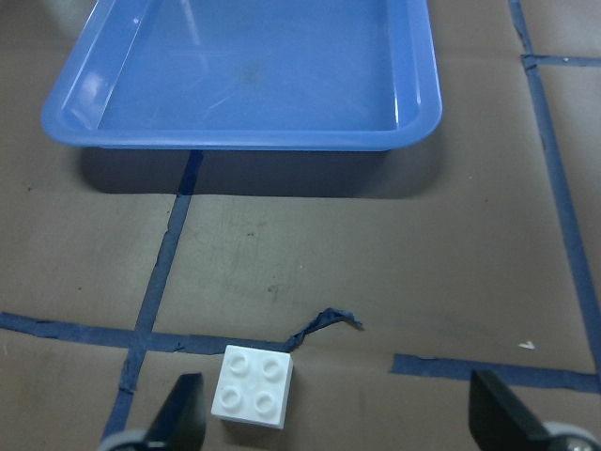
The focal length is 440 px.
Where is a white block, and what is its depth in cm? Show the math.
Pixel: (254, 385)
Edge pixels: (246, 422), (258, 350)
Span in the image = sqrt((258 - 246)^2 + (422 - 350)^2) = 73 px
True span ≈ 3.2 cm
Depth = focal length * true span / span in the image = 440 * 3.2 / 73 = 19.3 cm
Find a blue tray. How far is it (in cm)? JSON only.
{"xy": [161, 74], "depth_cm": 34.8}
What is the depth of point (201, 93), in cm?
33.4
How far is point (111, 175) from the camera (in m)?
0.30
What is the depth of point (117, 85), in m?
0.34
